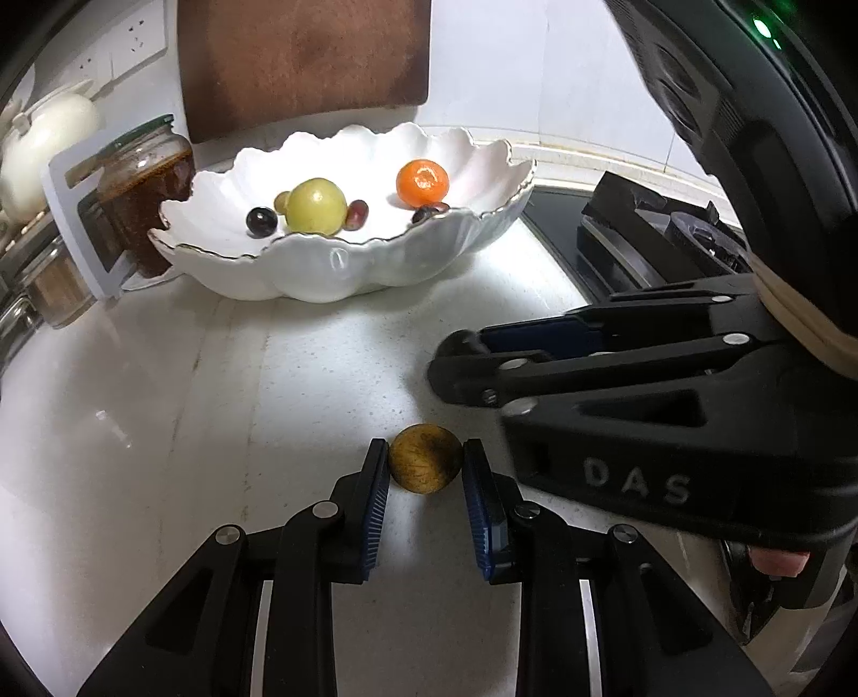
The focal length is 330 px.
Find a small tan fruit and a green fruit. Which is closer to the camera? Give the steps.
Small tan fruit: at (424, 453), depth ≈ 11.2 cm
Green fruit: at (317, 206), depth ≈ 20.7 cm
Compare the depths: 11.2 < 20.7
Closer to the camera: small tan fruit
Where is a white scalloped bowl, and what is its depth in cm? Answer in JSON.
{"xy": [213, 241], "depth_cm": 20.9}
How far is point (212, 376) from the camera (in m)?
0.16
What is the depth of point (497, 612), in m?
0.09
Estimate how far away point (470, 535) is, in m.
0.11
